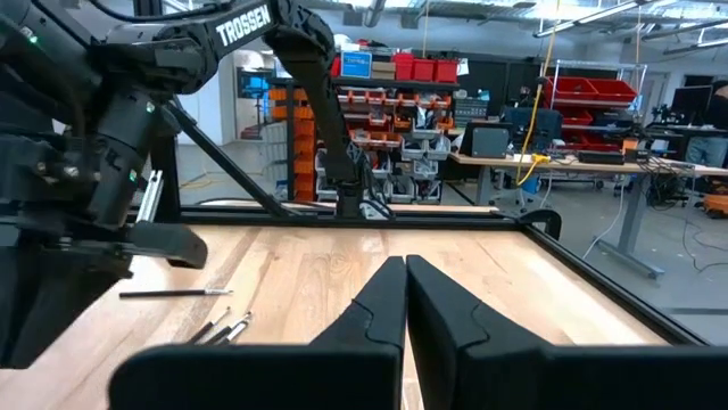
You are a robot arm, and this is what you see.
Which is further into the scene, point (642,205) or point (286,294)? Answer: point (642,205)
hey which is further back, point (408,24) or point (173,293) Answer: point (408,24)
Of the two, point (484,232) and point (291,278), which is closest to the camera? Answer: point (291,278)
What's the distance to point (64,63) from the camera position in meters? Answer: about 0.235 m
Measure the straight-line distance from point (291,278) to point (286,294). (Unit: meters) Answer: about 0.044 m
